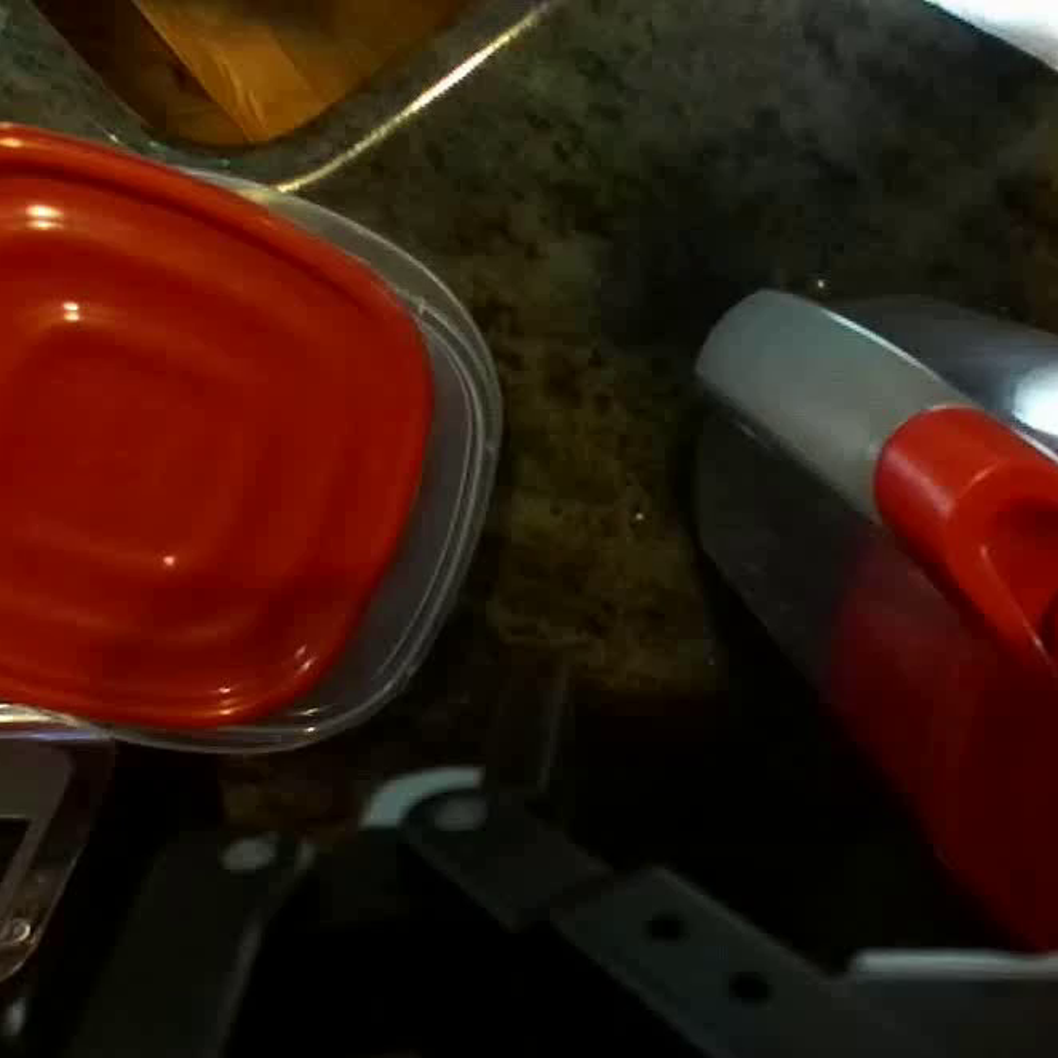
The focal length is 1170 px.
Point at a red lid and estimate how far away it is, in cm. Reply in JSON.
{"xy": [109, 397], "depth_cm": 32.0}
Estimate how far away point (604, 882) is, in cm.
9.7
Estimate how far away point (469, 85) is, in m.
0.401
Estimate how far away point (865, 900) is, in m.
0.592
